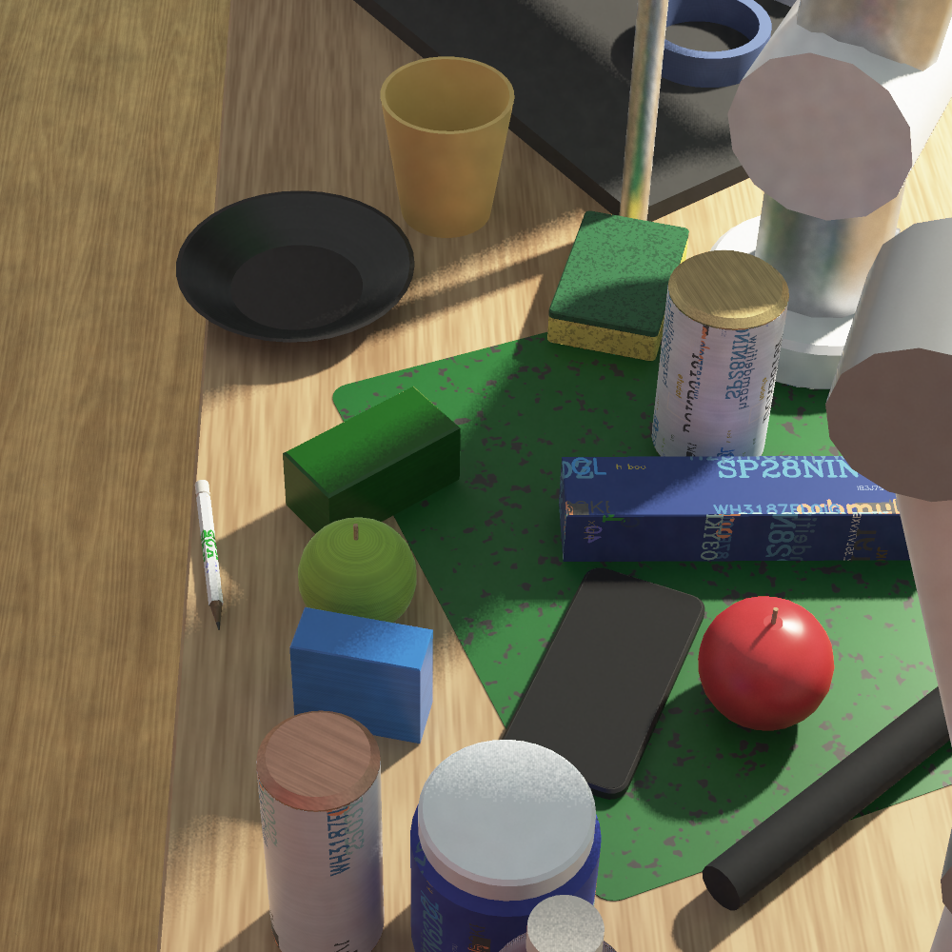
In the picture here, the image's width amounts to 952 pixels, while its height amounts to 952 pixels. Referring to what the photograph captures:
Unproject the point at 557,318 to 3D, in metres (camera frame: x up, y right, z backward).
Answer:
(0.096, 0.050, -1.250)

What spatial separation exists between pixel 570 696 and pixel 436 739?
73 millimetres

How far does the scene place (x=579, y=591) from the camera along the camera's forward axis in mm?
1112

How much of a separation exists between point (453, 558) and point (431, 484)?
50 mm

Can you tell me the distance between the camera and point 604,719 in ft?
3.447

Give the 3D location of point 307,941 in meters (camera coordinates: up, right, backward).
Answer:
(-0.211, -0.076, -0.933)

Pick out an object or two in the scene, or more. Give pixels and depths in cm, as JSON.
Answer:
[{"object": "can", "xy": [322, 833], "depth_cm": 87.2}, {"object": "cup", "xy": [446, 162], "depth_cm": 128.5}]

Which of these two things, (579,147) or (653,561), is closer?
(653,561)

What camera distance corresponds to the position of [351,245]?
1319 mm

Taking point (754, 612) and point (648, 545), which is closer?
point (754, 612)

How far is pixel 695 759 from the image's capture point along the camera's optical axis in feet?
3.426

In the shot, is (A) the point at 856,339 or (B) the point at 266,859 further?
(B) the point at 266,859

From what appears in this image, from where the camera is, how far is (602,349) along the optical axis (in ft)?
4.128

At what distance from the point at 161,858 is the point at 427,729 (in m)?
0.893

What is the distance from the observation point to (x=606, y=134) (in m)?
1.399

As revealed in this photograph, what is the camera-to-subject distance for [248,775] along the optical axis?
103.2 centimetres

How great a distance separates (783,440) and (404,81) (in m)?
0.343

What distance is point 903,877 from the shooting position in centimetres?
99.7
